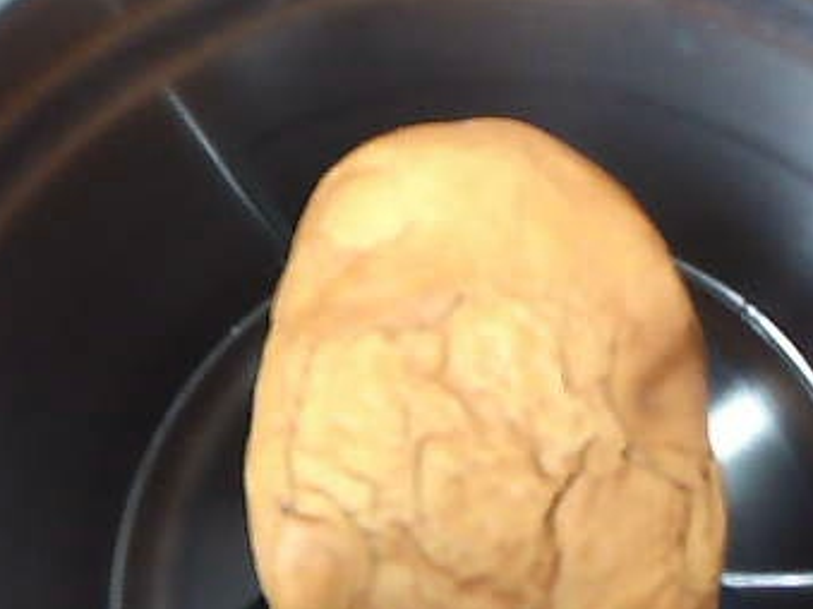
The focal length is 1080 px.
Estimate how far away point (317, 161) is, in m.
0.146
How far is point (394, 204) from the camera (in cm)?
11.0
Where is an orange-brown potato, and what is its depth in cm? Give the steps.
Position in the image: (485, 523)
Endpoints: (248, 523), (725, 523)
Span in pixels = 725 − 248 = 477 px
Physical span ≈ 4.6 cm
Depth = focal length × physical span ÷ span in pixels = 1080 × 4.6 ÷ 477 = 10.4 cm
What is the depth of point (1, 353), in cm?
13.3
